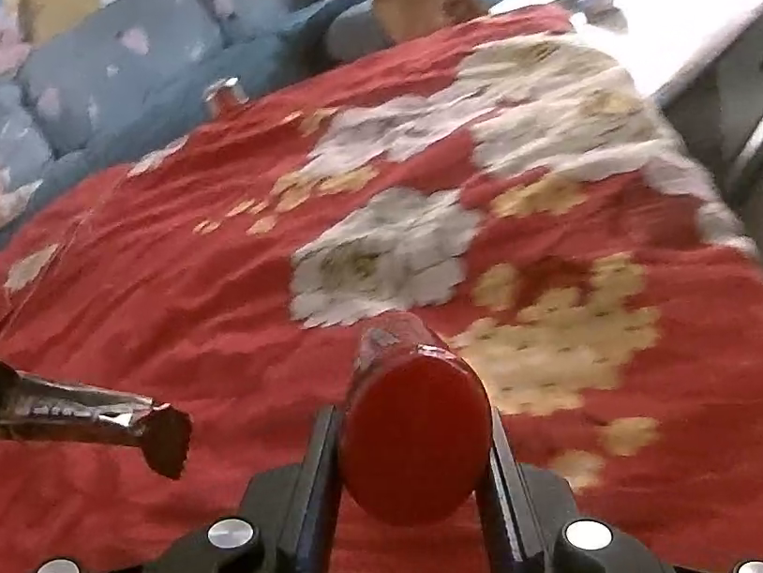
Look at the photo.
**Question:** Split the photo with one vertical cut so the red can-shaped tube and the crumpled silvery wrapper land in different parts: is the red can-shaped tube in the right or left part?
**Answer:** right

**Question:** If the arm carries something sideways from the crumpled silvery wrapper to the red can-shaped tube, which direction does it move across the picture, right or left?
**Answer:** right

